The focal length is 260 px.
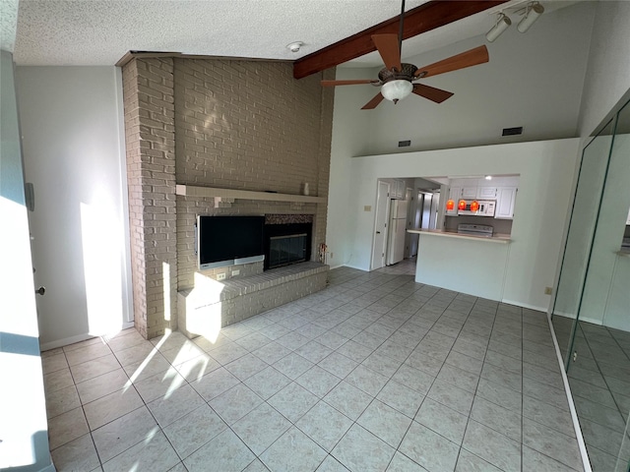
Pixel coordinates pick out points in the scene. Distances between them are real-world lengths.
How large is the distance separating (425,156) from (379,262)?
8.38 feet

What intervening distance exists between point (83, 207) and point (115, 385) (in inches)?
66.7

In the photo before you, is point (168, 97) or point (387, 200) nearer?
point (168, 97)

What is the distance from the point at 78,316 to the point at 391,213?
580cm

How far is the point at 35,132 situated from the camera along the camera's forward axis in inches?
87.9

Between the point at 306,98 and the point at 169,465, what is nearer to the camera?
the point at 169,465

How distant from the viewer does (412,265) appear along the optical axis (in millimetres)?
6750

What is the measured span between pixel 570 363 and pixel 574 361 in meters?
0.12

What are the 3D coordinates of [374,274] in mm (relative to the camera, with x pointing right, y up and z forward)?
(1298, -847, 5609)

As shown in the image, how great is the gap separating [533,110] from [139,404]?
649cm

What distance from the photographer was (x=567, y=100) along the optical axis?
4.08 metres

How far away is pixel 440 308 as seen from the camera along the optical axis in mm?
3936

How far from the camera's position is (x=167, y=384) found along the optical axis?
6.85 feet

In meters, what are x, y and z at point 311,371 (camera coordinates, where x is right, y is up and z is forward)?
(-0.03, -1.22, 2.31)

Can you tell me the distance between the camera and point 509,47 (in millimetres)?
4461

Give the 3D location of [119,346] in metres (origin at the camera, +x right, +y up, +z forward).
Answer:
(-1.96, -1.11, 2.58)

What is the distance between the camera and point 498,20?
380 cm

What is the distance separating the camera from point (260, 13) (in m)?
2.07

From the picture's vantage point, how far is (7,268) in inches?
47.6

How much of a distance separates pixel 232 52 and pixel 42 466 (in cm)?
362

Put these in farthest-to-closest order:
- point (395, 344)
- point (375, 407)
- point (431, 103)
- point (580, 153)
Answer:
1. point (431, 103)
2. point (580, 153)
3. point (395, 344)
4. point (375, 407)

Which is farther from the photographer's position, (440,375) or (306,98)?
(306,98)

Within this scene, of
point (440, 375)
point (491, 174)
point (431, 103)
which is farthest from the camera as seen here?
point (431, 103)
